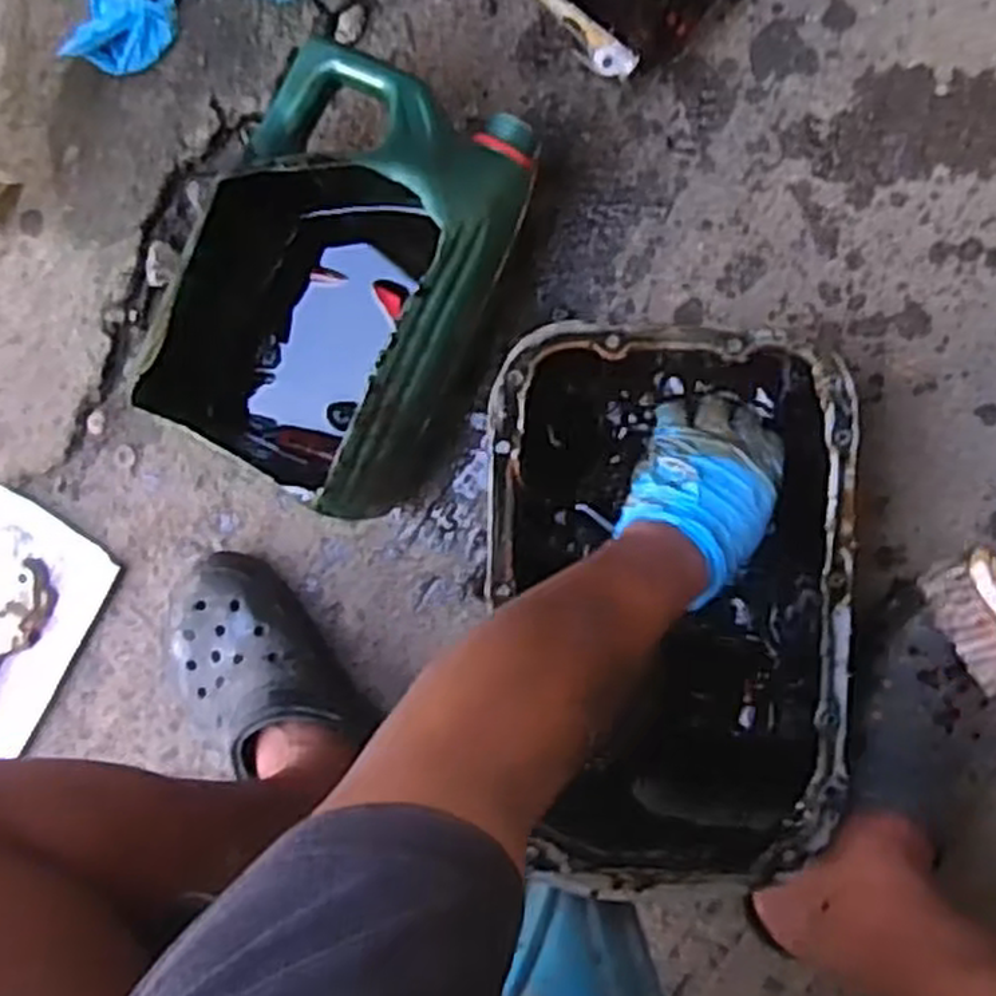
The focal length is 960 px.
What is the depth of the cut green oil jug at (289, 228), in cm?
63.7
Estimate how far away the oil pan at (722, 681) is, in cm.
60.2
